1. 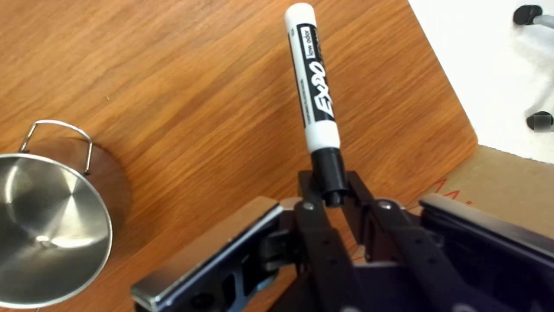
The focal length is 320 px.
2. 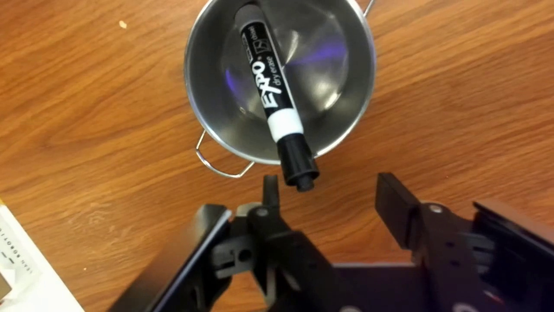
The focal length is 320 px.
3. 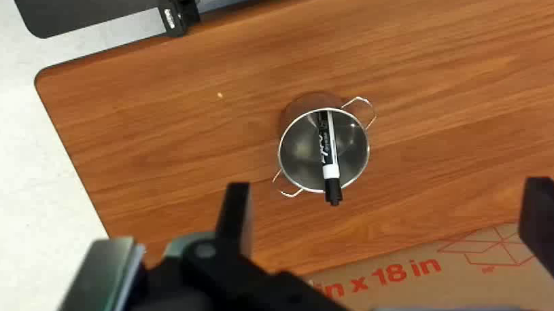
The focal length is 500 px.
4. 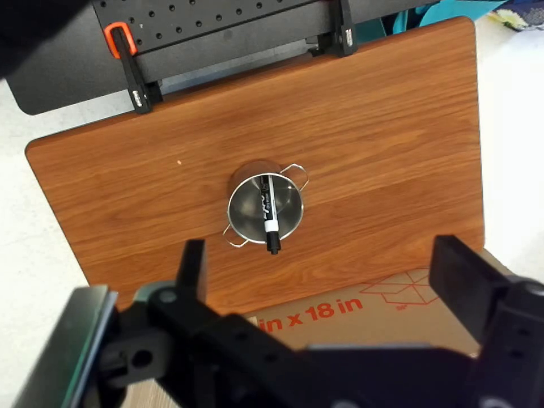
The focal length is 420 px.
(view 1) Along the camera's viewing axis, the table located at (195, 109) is 0.26m out.
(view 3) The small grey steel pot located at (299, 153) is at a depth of 0.59m.
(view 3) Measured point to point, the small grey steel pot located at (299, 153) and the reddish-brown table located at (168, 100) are 0.16m apart.
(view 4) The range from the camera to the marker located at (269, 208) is 0.54m.
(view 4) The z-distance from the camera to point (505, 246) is 1.52m.
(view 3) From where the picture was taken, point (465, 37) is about 0.54m away.
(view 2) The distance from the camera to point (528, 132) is 0.23m.
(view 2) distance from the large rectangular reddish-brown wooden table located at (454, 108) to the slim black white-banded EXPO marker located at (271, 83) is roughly 0.14m
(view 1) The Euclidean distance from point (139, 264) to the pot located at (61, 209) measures 0.08m.
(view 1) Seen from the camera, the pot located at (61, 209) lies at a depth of 0.25m.
